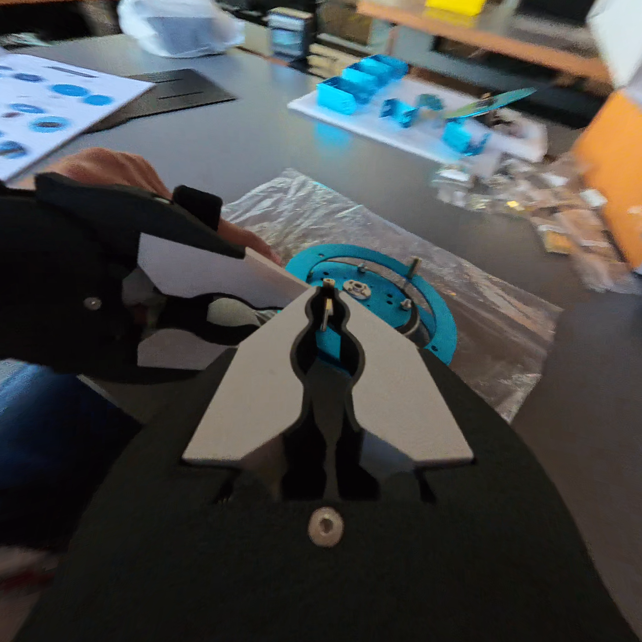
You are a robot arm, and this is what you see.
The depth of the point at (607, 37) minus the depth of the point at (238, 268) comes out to 0.319 meters.
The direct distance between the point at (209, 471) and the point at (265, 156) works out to 0.381 meters.
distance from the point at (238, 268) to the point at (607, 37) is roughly 0.725 meters
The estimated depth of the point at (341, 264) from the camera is 0.222 meters.
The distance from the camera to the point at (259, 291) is 0.145 meters.
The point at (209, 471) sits 0.063 meters from the camera.
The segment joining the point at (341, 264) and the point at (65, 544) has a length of 0.366 meters.
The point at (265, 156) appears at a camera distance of 0.362 meters.
